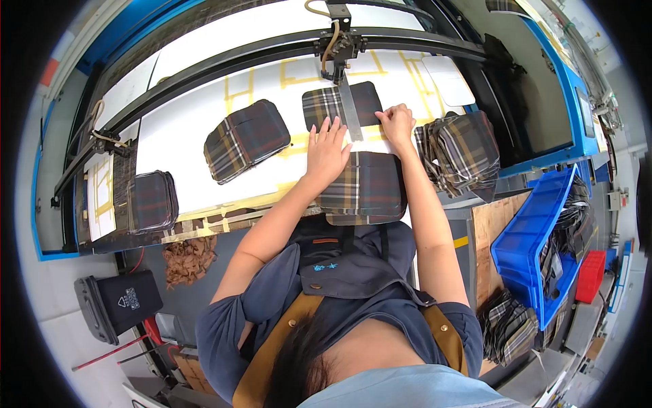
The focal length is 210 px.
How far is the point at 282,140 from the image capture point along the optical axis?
0.45 meters

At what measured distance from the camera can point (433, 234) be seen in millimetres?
382

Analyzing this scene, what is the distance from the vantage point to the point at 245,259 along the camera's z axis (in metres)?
0.36

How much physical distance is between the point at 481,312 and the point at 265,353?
0.66 metres

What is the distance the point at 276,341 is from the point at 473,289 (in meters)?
0.63

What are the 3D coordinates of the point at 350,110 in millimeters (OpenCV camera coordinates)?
(36, -230, 487)

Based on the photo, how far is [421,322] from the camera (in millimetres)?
241

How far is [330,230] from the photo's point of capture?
58.9 cm

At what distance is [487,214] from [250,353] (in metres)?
0.67

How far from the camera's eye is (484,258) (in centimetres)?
51.6

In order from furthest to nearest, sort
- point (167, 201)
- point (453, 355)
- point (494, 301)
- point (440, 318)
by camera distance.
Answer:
point (494, 301)
point (167, 201)
point (440, 318)
point (453, 355)

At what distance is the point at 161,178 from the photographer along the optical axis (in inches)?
15.13

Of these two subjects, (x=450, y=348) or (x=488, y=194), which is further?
(x=488, y=194)

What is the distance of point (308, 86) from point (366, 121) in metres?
0.18

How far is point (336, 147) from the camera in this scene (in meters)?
0.45

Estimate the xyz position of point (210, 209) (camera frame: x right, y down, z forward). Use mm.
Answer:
(-308, 18, 446)

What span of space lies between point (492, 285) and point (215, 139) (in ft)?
3.01

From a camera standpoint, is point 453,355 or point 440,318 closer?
point 453,355

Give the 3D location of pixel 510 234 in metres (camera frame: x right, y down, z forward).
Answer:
(0.573, 0.104, 0.505)

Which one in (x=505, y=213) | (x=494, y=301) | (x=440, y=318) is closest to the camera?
(x=440, y=318)

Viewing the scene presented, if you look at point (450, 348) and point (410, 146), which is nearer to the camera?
point (450, 348)

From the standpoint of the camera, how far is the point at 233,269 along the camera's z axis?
0.33 m

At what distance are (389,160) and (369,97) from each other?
17.7 cm
